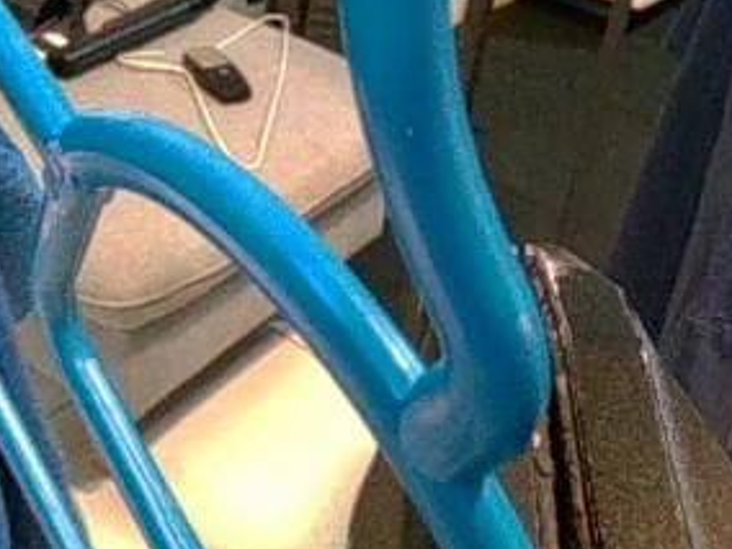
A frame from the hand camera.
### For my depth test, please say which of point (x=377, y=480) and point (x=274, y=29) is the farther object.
point (x=274, y=29)

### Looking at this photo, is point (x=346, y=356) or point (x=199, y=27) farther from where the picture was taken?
point (x=199, y=27)

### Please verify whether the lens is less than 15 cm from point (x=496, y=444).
yes

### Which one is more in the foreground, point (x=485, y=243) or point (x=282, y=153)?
point (x=485, y=243)

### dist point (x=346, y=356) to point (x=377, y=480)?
1.4 cm

